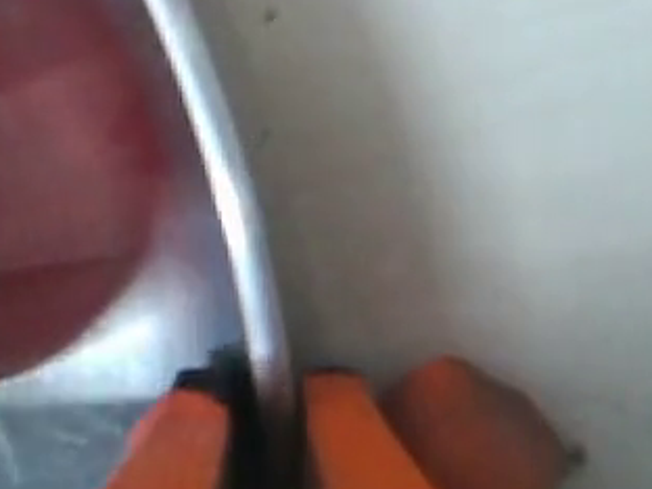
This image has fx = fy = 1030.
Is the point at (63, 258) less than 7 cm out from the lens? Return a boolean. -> false
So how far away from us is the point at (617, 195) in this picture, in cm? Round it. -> It's about 11 cm away.
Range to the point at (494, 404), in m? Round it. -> Close to 0.12 m.
